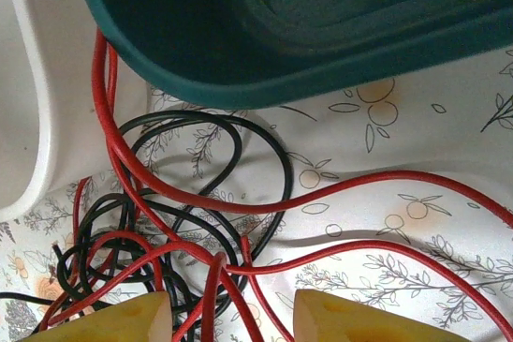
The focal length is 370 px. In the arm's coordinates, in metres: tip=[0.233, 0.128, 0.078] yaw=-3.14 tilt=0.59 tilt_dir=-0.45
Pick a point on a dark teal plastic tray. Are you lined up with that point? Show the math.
Dark teal plastic tray: pixel (228, 26)
Spot straight below the gripper: (315, 228)
Error right in the picture ≈ -0.029 m
Error up in the picture ≈ 0.079 m
Picture right, in the arm's axes = (cos(yaw), sin(yaw)) = (cos(-3.14), sin(-3.14)) = (-1.000, -0.002)
Picture up, in the arm's axes = (-sin(yaw), cos(yaw)) = (0.002, -1.000)
Move = error right · picture right + error up · picture up = -0.029 · (-1.000, -0.002) + 0.079 · (0.002, -1.000) = (0.029, -0.079) m
Target = tip + move = (0.233, 0.128) + (0.029, -0.079) = (0.262, 0.049) m
Length of the move = √(0.029² + (-0.079)²) = 0.084 m
Lined up (within 0.02 m)? 0.084 ≥ 0.02, so no
